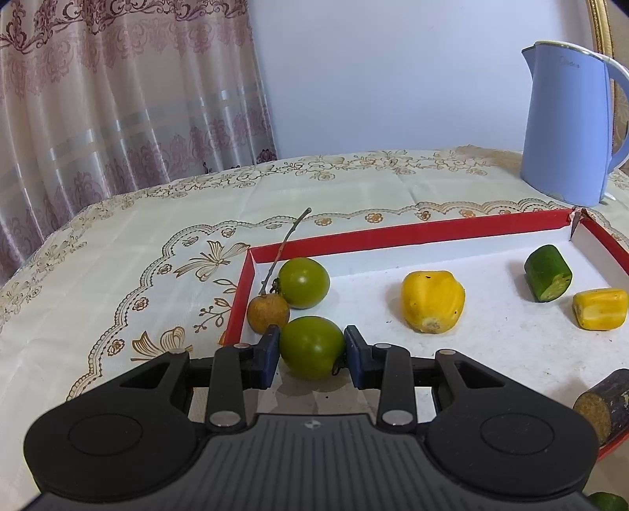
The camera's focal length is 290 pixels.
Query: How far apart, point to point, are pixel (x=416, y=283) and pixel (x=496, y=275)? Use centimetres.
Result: 8.7 cm
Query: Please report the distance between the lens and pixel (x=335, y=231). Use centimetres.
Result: Close to 28.6 cm.
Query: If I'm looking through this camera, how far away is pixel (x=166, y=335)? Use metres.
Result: Maybe 0.199 m.
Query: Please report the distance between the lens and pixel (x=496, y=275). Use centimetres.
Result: The depth is 20.0 cm.
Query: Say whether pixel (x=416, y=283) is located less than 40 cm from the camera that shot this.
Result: yes
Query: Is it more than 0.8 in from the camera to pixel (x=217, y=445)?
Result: yes
